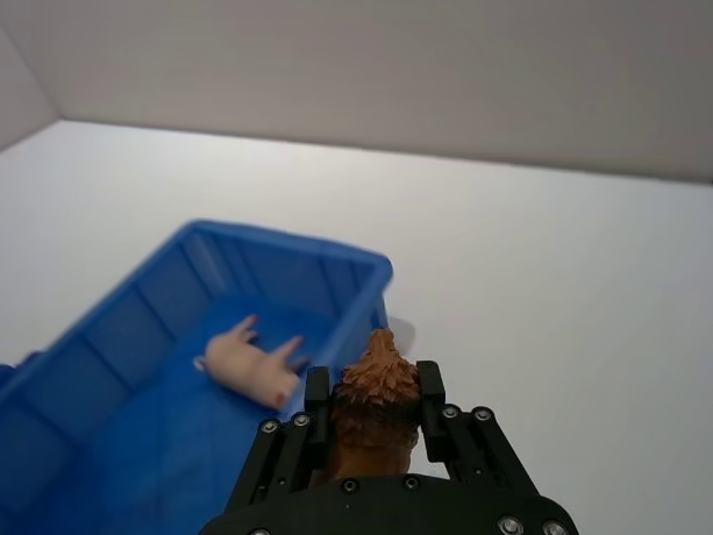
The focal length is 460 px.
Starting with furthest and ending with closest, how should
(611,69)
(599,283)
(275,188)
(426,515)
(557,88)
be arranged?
1. (275,188)
2. (557,88)
3. (611,69)
4. (599,283)
5. (426,515)

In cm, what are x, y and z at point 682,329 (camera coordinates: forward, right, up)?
(29.3, 21.1, -4.0)

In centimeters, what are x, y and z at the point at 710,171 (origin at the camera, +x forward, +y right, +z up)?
(37.5, 29.5, 8.0)

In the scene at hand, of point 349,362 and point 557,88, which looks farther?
point 557,88

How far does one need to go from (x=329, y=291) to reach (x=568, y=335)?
6.49 inches

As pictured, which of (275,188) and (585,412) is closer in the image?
(585,412)

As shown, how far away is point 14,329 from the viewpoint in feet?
1.381

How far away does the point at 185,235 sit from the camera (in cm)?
34.8

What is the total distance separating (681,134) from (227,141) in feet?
1.670

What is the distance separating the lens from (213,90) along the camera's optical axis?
23.30 inches

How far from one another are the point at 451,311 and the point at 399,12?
28.1 cm

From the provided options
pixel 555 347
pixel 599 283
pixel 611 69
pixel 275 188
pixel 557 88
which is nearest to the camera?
pixel 555 347

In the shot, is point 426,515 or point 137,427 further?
point 137,427

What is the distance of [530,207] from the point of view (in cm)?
40.5

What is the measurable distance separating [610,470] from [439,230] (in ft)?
0.740

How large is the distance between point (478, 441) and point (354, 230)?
302mm

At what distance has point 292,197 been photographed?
0.490 metres

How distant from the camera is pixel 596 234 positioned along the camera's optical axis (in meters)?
0.366

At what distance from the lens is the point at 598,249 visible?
1.163ft

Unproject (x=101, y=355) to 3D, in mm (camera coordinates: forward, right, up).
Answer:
(305, -170, -59)

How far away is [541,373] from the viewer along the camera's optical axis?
0.954 ft

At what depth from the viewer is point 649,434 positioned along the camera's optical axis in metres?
0.252

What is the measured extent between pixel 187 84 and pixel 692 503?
0.656m
